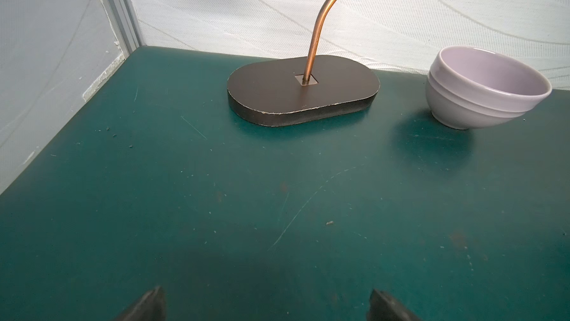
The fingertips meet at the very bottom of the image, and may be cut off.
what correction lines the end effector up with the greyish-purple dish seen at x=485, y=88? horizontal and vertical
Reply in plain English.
I'd say 22.2 centimetres to the right and 7.0 centimetres up.
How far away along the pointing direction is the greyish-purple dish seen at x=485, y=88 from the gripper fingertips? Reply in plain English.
Looks like 17.2 centimetres.
